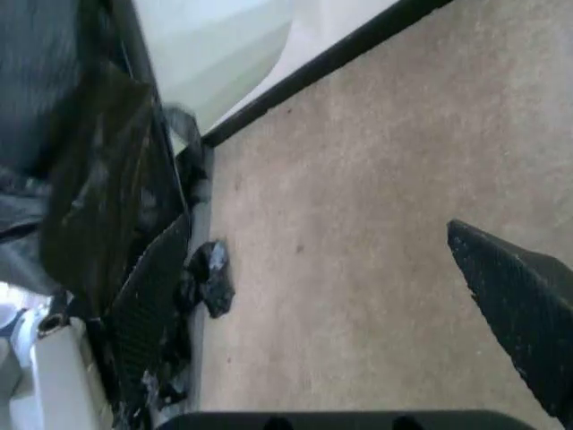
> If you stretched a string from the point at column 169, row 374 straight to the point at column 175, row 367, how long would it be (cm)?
approximately 1.9 centimetres
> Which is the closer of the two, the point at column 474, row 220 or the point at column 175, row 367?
the point at column 474, row 220
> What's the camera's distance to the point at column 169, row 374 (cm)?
approximately 79.9 centimetres
